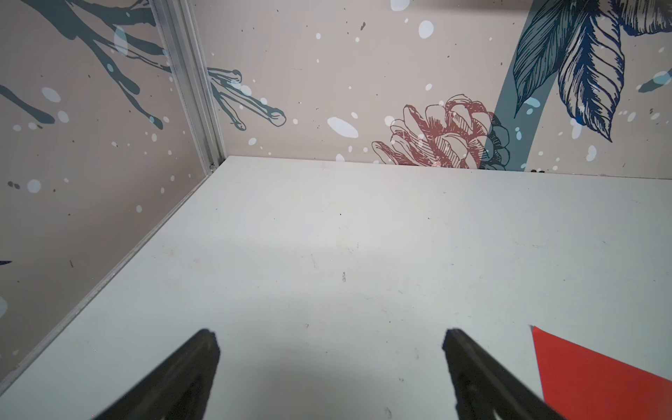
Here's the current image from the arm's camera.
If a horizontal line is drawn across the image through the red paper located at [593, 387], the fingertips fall above it.
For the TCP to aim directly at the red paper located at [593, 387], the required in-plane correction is 193 mm right and 102 mm down.
